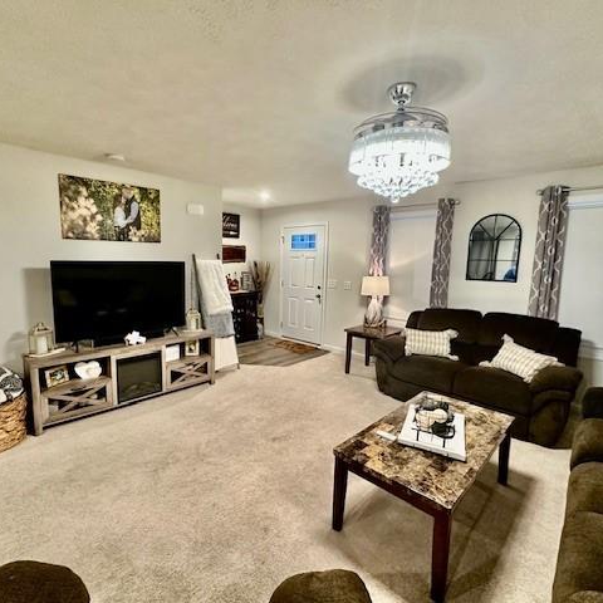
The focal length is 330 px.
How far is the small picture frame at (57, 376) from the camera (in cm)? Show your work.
Endpoints: (44, 380), (69, 371)
Real span ≈ 22.7 cm
Span in pixels = sqrt((69 - 44)^2 + (380 - 371)^2) = 27 px
Distance from the camera = focal length * real span / span in pixels = 330 * 22.7 / 27 = 277.4 cm
